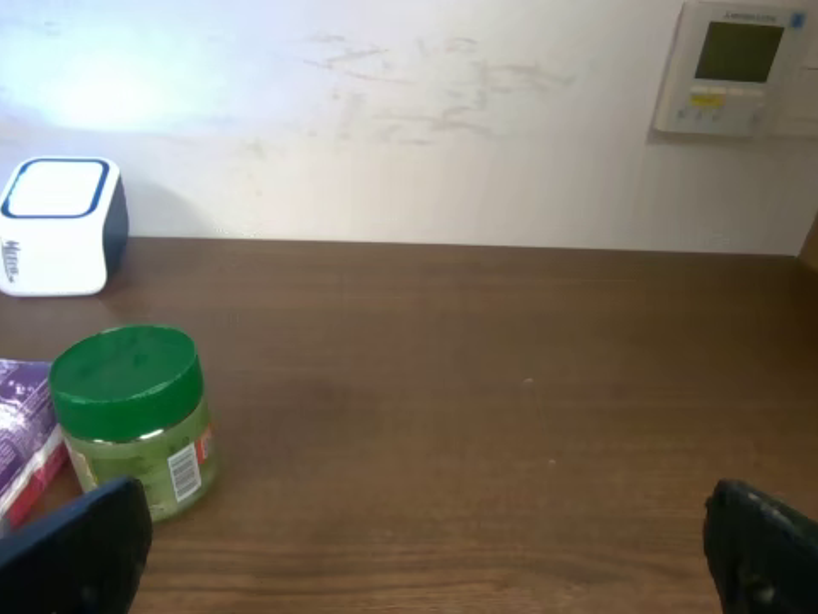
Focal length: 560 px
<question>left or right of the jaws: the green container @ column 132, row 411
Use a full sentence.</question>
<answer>With respect to the fingers, the green container @ column 132, row 411 is located on the left.</answer>
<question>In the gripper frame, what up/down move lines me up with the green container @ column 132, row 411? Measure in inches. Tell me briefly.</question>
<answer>Move 3.0 inches down.</answer>
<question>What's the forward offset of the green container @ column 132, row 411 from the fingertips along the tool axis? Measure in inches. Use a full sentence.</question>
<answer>Projected onto the approach axis, the distance from the fingertips to the green container @ column 132, row 411 comes to 5.2 inches.</answer>
